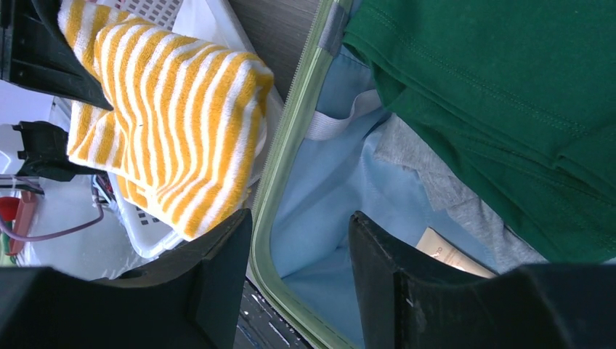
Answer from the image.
Question: What distance along the pointing axis separates the jaws from the grey garment at <403, 149> (inches)? Number only.
Answer: 3.9

Question: Need depth of the yellow-striped cloth at <187, 87> from the camera. [inches] Number only.
Answer: 9.0

Question: The green garment at <495, 69>: nearer than 10 inches to the end effector's fingertips? (Y/N)
Answer: Y

Question: What side-to-side motion aligns the claw with the grey garment at <403, 149> (inches)? Number only. Positive means right.
Answer: 3.3

Question: how much left or right till im lined up with the yellow-striped cloth at <187, 87>
[inches] Number only. Count right as positive.
Answer: -3.2

